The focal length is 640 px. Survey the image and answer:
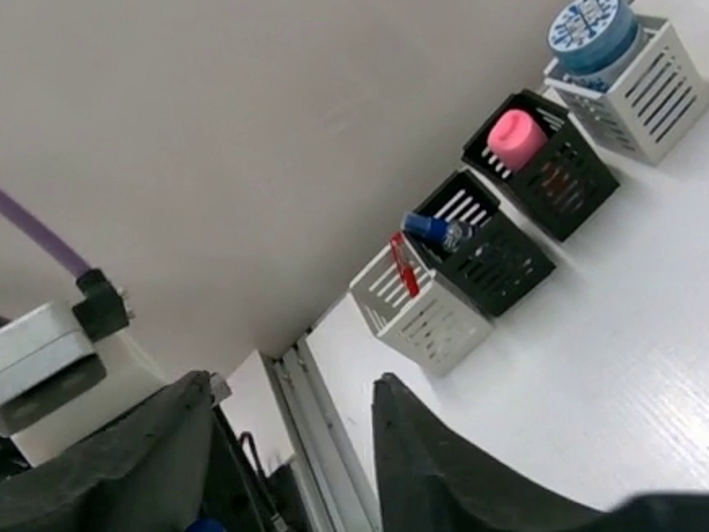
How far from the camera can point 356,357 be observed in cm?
74.2

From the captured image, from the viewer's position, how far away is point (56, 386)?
21.4 centimetres

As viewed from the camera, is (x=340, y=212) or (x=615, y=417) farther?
(x=340, y=212)

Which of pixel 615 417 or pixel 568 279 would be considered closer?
pixel 615 417

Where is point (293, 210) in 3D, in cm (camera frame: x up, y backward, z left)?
(6.6, -77.1, 7.4)

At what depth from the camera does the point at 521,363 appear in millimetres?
591

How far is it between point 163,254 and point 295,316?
20.1 cm

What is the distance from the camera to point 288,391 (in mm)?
811

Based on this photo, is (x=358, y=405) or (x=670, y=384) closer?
(x=670, y=384)

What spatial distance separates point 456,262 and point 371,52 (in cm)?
27.2

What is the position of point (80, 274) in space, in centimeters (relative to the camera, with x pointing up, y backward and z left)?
(-0.3, -22.9, 10.1)

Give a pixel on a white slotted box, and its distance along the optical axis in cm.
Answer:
(641, 88), 54.7 cm

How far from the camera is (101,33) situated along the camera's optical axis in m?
0.598

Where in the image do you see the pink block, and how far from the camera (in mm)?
(516,134), 554 mm

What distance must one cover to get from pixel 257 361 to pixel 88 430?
2.039ft

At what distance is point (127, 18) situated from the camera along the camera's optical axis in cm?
60.0

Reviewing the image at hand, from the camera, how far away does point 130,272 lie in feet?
2.425

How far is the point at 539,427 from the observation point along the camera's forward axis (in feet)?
1.797

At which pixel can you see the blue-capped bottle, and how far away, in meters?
(428, 226), 0.607 meters

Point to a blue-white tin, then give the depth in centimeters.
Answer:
(591, 28), 53.1 centimeters

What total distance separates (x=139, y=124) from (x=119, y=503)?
630 millimetres
